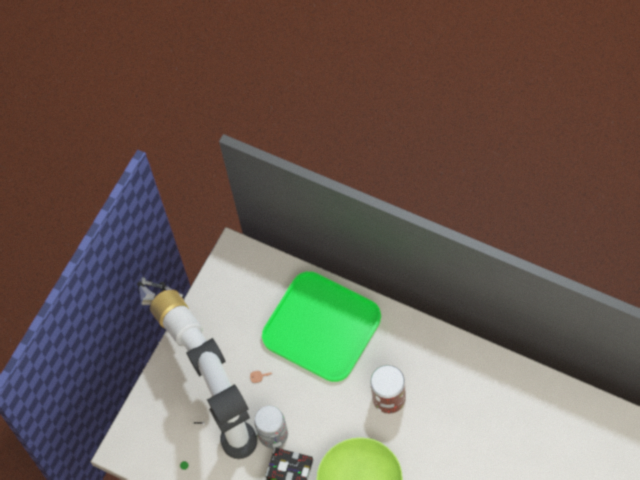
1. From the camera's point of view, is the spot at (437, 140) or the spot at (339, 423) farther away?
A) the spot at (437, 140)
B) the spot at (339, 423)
A) the spot at (437, 140)
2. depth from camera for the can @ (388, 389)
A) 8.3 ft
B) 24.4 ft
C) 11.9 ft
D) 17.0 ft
C) 11.9 ft
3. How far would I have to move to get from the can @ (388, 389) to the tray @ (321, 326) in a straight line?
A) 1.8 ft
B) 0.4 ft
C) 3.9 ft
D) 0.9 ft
D) 0.9 ft
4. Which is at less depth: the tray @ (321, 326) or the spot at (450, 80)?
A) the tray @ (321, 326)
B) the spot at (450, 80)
A) the tray @ (321, 326)
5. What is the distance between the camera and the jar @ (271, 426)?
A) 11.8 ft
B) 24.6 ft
A) 11.8 ft
